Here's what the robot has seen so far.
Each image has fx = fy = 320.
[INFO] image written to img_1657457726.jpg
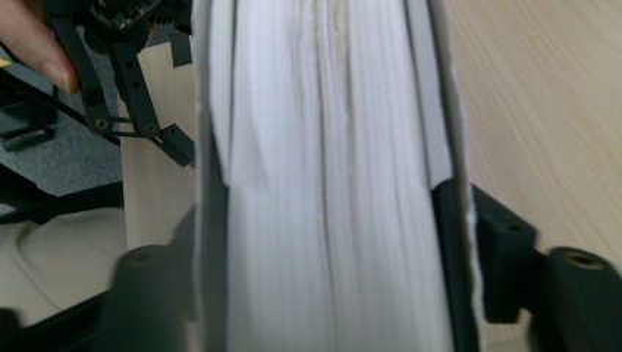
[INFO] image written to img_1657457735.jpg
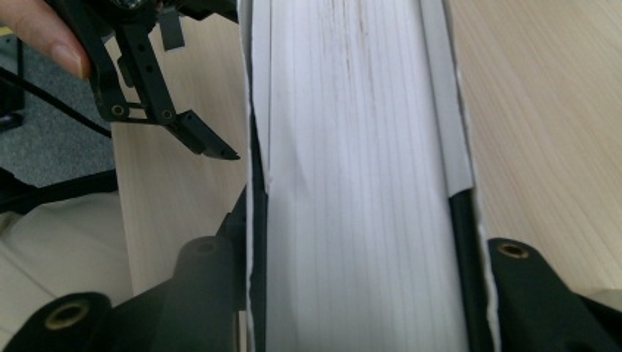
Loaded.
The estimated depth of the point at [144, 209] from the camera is 26.6 cm.
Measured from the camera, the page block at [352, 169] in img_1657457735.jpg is 7.5 cm away.
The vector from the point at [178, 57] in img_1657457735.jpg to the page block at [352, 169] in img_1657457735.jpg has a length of 29.7 cm.
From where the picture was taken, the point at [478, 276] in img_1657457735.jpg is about 6.7 cm away.
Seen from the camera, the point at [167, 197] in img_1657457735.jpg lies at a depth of 26.9 cm.
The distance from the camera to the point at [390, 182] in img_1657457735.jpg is 7.4 cm.
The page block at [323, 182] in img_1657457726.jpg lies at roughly 7.1 cm from the camera.
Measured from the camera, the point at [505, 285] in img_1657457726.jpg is 7.3 cm away.
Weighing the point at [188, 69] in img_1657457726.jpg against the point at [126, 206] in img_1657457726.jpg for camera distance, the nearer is the point at [126, 206] in img_1657457726.jpg.
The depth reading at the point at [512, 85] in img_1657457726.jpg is 29.6 cm.
